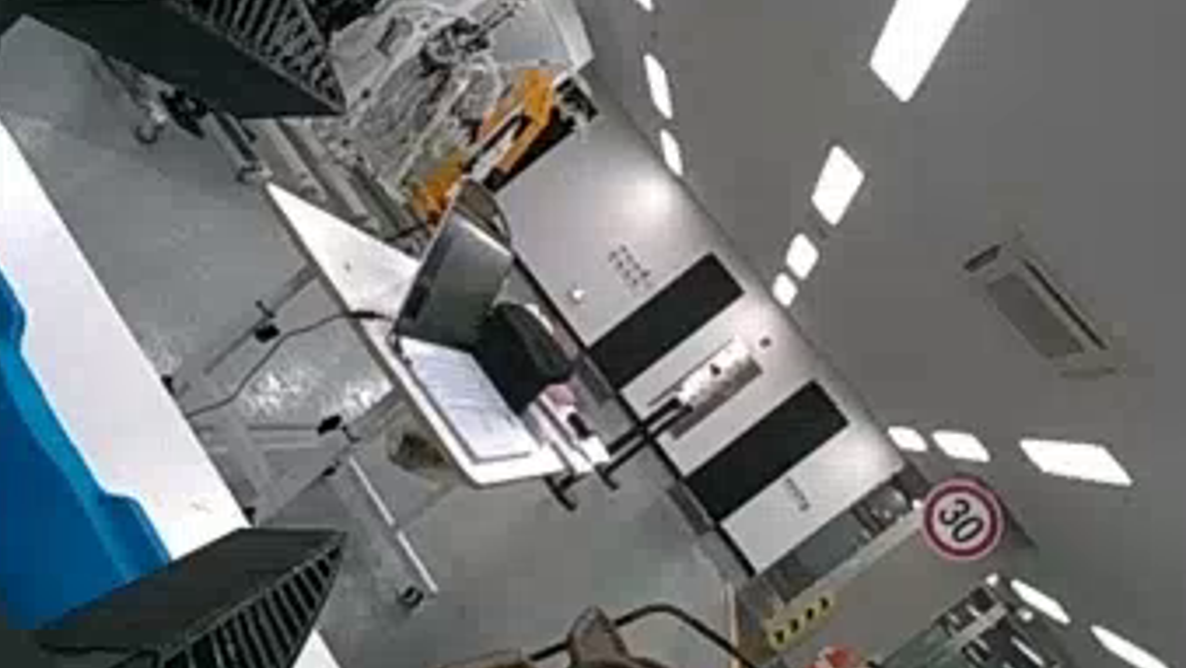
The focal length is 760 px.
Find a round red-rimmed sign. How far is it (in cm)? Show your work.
Position in the image: (960, 519)
Edges: (965, 477), (965, 557)
Size in pixels = 557 − 477 = 80 px
Real size ≈ 47.4 cm
Depth = focal length × real size ÷ size in pixels = 760 × 47.4 ÷ 80 = 450.3 cm
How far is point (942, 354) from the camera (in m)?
5.844
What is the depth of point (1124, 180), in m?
2.805
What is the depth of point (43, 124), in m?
2.329
